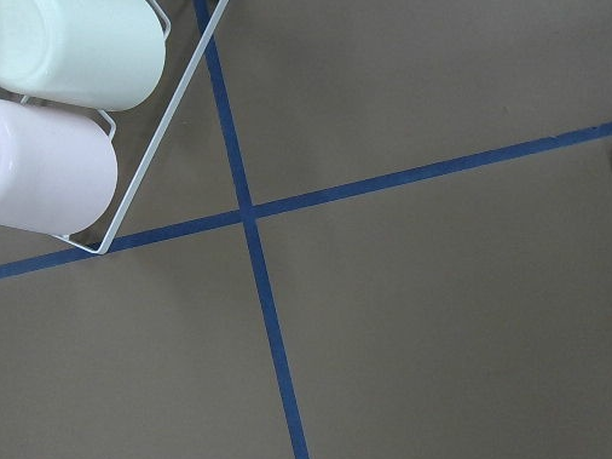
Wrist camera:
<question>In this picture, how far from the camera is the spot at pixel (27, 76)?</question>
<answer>10.7 in.</answer>
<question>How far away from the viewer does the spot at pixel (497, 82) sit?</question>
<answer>16.8 in.</answer>
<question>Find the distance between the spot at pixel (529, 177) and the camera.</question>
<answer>16.6 in.</answer>
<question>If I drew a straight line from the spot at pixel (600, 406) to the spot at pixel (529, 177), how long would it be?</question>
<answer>6.7 in.</answer>
